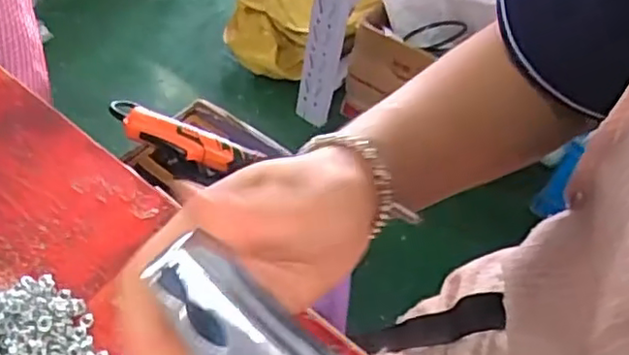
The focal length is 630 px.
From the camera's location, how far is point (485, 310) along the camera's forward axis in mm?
424

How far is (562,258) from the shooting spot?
36.8 centimetres

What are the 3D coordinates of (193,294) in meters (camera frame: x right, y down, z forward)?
(-0.037, 0.035, 0.191)

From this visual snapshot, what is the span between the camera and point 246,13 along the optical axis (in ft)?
5.930

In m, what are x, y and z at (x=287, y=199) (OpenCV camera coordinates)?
(-0.011, 0.008, 0.239)

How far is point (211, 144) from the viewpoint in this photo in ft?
2.560

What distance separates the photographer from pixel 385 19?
5.060ft

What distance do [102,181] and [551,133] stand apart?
0.281m

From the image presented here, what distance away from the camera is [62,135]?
442mm

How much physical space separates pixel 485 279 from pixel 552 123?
14.1cm

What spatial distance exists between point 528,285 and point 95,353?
0.236 m

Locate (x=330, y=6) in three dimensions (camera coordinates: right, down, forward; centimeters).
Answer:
(2.7, -37.9, 141.2)

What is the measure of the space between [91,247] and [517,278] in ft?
0.816

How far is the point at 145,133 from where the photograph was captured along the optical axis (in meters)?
0.780

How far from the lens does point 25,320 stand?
33.4cm

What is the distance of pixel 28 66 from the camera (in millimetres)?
786

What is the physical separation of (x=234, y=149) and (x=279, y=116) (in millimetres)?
944
